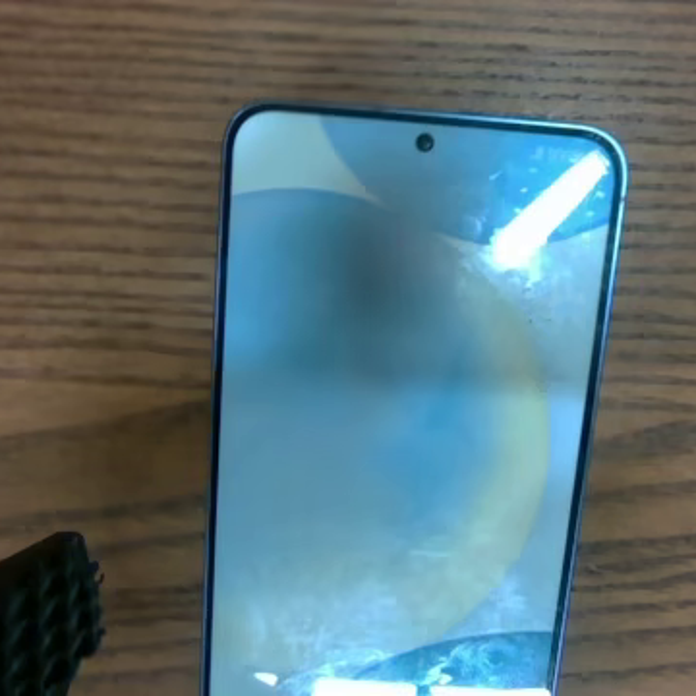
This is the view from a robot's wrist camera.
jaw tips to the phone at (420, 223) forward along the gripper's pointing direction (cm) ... 4.5
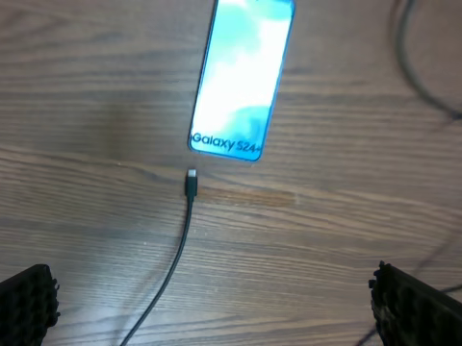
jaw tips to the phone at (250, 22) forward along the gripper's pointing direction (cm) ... 25.3
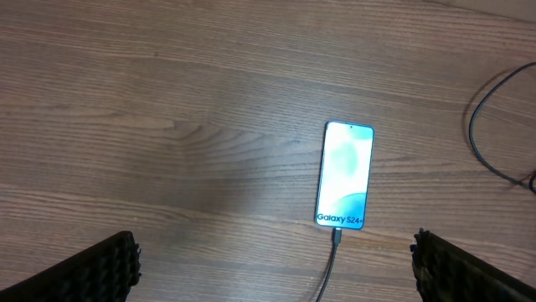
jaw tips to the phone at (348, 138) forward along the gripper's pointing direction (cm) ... 30.8
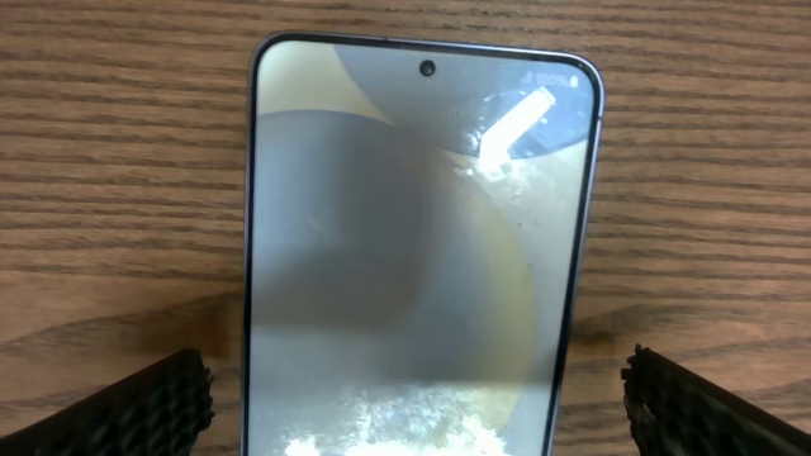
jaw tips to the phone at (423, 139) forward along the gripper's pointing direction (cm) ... 2.0
